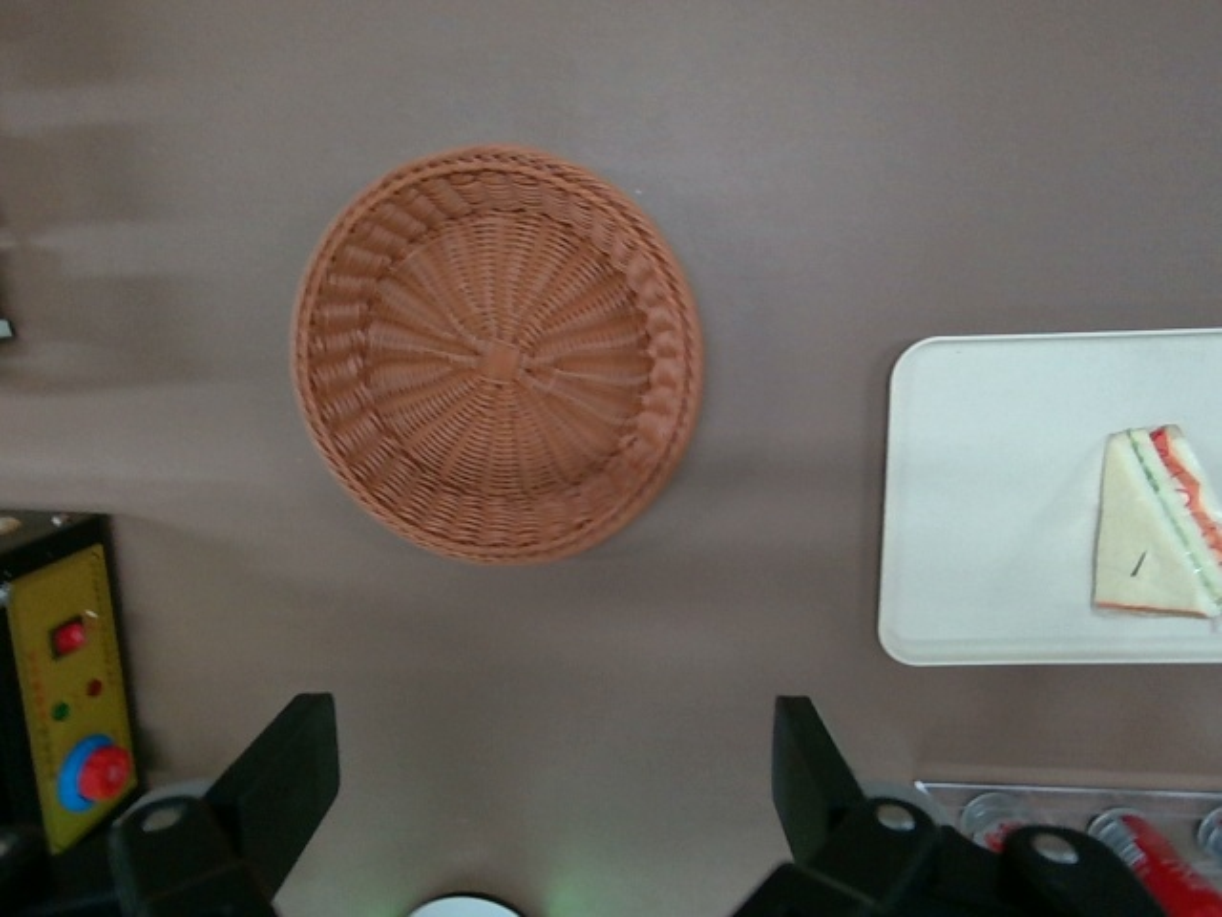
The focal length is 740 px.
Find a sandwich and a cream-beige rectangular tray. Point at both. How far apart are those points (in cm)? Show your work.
Sandwich: at (1159, 516), depth: about 52.6 cm
Cream-beige rectangular tray: at (1003, 421), depth: about 56.1 cm
Difference in the image plane: about 11.7 cm
Depth difference = 56.1 - 52.6 = 3.5 cm
Total distance = sqrt(difference in the image plane^2 + depth difference^2) = sqrt(11.7^2 + 3.5^2) = 12.2 cm
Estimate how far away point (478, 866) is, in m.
0.68
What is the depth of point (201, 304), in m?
0.58
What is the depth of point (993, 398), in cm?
55.8
